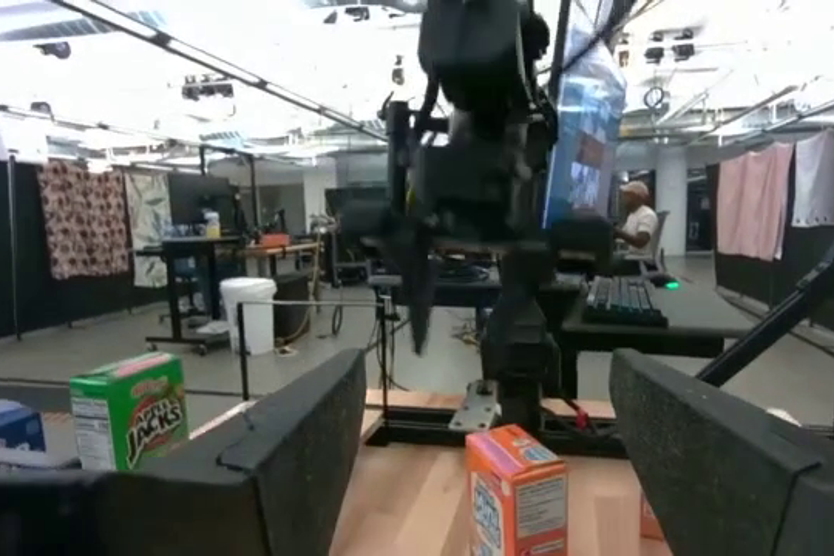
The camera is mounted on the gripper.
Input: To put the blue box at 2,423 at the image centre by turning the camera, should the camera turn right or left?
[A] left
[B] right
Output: A
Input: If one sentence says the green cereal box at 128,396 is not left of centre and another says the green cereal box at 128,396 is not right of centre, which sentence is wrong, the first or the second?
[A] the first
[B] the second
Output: A
